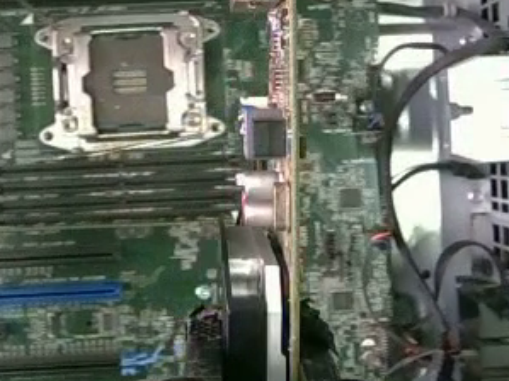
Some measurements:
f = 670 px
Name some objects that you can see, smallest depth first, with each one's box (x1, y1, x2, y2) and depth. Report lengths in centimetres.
1. black cable: [376, 34, 506, 335]; 31.4 cm
2. black cable: [378, 0, 500, 36]; 39.5 cm
3. black cable: [392, 160, 487, 190]; 39.5 cm

